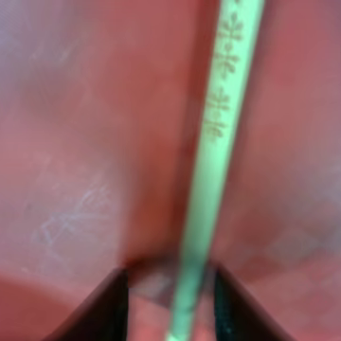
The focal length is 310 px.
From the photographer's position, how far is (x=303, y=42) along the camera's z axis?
63mm

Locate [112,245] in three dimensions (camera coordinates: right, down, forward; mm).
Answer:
(-17, 22, 92)

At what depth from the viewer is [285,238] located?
89 mm

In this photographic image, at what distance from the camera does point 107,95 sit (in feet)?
0.23

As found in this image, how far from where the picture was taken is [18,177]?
82 mm

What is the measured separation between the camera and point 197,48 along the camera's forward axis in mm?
64

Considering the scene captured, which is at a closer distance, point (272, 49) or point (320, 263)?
point (272, 49)

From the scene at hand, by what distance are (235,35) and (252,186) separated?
0.04 metres

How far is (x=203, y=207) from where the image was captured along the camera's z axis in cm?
8.1

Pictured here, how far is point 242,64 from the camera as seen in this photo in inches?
2.46

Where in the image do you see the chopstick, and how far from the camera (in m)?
(221, 104), 0.067 m

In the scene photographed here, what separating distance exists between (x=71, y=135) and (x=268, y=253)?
0.215 ft

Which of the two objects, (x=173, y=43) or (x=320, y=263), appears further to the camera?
(x=320, y=263)

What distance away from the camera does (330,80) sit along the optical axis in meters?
0.07

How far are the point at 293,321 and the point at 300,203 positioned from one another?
2.04 inches

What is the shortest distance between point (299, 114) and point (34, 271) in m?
0.09

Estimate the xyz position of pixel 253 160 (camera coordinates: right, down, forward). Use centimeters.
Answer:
(2.1, -0.2, 7.7)
